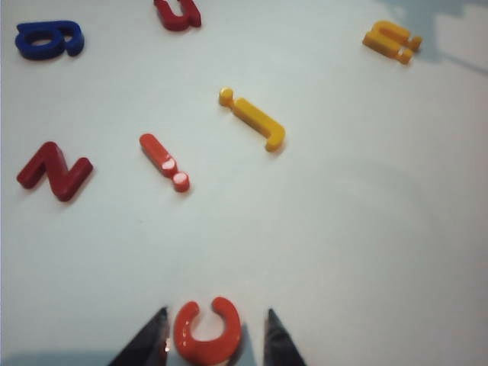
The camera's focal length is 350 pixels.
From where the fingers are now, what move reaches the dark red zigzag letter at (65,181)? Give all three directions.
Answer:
Relative to the gripper's fingertips, the dark red zigzag letter at (65,181) is positioned 6.7 centimetres left, 1.1 centimetres up and 6.0 centimetres forward.
